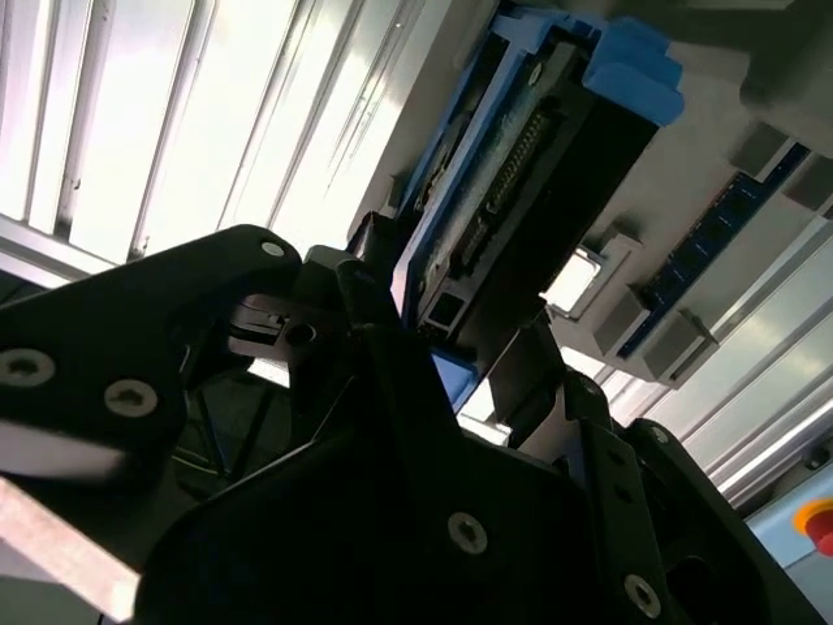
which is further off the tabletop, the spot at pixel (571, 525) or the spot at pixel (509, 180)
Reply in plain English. The one that's higher is the spot at pixel (571, 525).
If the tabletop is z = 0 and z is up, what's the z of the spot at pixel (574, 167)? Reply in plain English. Relative to the tabletop, the height of the spot at pixel (574, 167) is 162 millimeters.
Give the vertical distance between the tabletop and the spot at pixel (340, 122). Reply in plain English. Measured up from the tabletop, the spot at pixel (340, 122) is at 0 millimeters.
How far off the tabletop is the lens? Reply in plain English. The lens's height over the tabletop is 259 millimeters.
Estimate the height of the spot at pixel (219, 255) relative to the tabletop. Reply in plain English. Measured up from the tabletop, the spot at pixel (219, 255) is at 174 millimeters.
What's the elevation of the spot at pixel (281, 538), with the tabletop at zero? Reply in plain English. Relative to the tabletop, the height of the spot at pixel (281, 538) is 221 millimeters.
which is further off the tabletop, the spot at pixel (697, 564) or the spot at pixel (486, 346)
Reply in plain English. Of the spot at pixel (697, 564) and the spot at pixel (486, 346), the spot at pixel (697, 564) is higher.
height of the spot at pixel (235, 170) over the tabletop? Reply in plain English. Relative to the tabletop, the height of the spot at pixel (235, 170) is 0 millimeters.
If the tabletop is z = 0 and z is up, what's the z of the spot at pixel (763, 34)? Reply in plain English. Relative to the tabletop, the height of the spot at pixel (763, 34) is 127 millimeters.
